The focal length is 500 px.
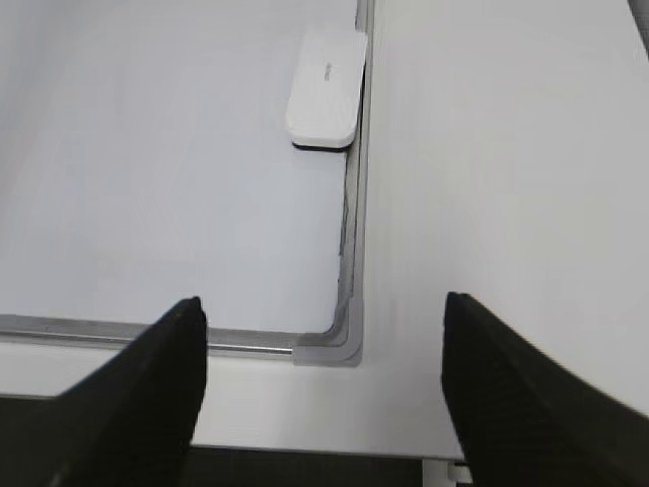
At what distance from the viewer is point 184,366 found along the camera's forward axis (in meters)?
0.102

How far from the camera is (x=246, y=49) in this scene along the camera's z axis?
50.2cm

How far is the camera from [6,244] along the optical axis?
0.398 m

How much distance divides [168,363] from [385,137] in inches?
14.81

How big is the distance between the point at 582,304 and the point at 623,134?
0.172 meters

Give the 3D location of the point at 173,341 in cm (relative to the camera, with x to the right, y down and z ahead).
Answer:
(-2.9, 2.2, 9.6)

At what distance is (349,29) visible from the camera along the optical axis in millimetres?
511

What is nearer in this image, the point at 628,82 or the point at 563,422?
the point at 563,422

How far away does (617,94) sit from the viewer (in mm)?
460

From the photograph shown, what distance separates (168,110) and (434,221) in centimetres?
26.4

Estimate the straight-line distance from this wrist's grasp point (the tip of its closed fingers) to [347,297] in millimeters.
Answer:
241

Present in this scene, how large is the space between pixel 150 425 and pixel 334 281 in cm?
28.8

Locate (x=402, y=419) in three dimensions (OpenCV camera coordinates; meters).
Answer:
(0.049, 0.128, 0.328)

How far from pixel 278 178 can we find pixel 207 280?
10.5cm

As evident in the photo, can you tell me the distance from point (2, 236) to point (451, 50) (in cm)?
43.5

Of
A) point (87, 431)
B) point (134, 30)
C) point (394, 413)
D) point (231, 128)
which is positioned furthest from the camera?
point (134, 30)

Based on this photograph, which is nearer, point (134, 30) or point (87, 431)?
point (87, 431)

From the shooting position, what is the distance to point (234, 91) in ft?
1.556

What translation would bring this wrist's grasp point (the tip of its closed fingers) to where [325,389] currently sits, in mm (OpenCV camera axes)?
(0, 86, 218)

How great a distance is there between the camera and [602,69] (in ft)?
1.564

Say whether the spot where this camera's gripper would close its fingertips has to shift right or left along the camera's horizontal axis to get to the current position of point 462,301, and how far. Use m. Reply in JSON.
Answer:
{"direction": "right", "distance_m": 0.032}

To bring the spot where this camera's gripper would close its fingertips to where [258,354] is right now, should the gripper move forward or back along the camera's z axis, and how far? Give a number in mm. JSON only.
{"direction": "forward", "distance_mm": 225}

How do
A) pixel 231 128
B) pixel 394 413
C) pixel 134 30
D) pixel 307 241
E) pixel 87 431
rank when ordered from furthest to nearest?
pixel 134 30, pixel 231 128, pixel 307 241, pixel 394 413, pixel 87 431

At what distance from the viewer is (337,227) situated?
15.52 inches

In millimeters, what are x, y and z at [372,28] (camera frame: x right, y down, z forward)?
(47, -201, 513)

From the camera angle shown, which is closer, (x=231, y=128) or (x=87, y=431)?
(x=87, y=431)

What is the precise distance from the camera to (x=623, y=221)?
39.5 centimetres
